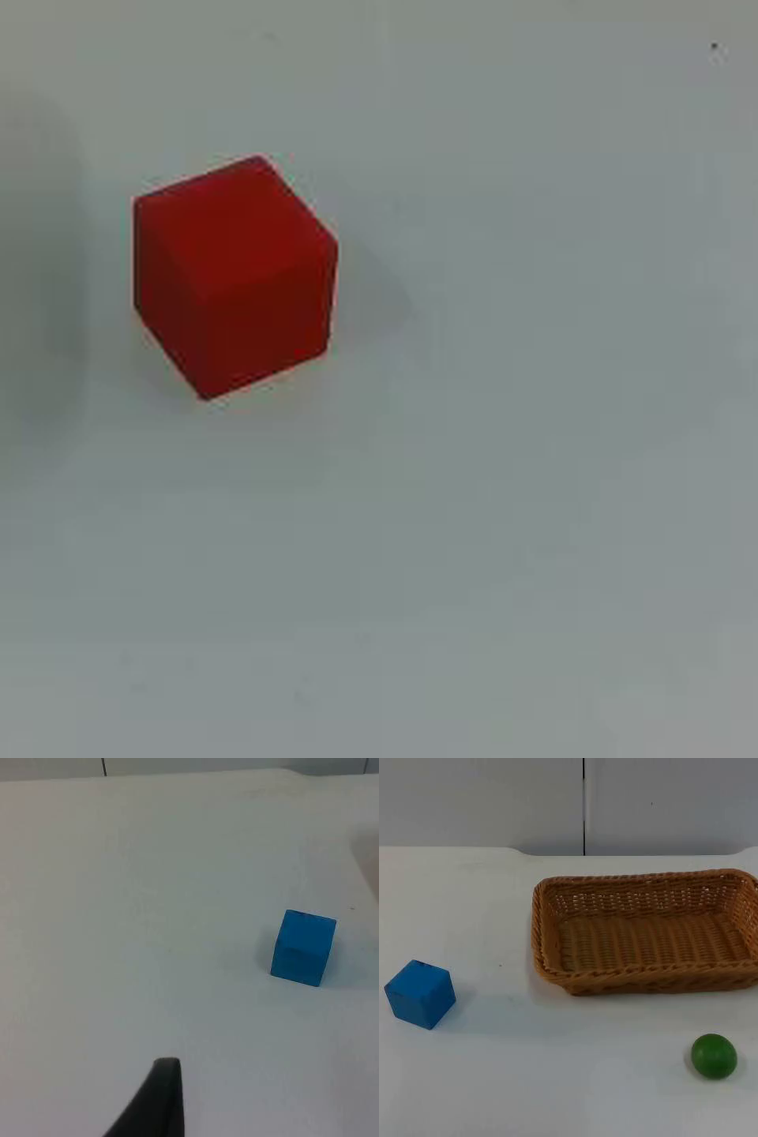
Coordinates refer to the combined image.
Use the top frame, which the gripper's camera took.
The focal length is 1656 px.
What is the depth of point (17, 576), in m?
0.477
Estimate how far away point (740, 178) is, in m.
0.604
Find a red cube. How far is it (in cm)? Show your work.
Pixel: (236, 274)
Edge pixels: (202, 176), (270, 374)
Apparent span = sqrt((270 - 202)^2 + (374 - 176)^2) = 209 px
Actual span: about 6.5 cm
Distance = focal length * actual span / apparent span = 1656 * 6.5 / 209 = 51.5 cm
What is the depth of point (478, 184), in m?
0.598
